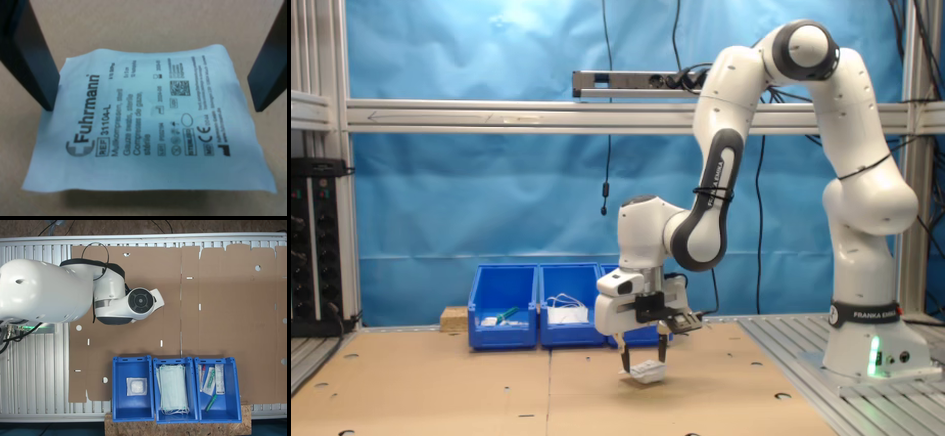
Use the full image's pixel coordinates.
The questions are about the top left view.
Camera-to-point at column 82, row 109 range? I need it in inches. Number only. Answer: 4.3
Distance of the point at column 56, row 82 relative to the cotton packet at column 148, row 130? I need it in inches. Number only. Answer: 1.8
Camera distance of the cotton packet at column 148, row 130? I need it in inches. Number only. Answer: 4.0
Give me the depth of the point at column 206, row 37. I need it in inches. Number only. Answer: 6.8
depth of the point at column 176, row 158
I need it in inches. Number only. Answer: 3.8
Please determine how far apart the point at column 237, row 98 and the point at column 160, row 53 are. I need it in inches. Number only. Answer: 1.7
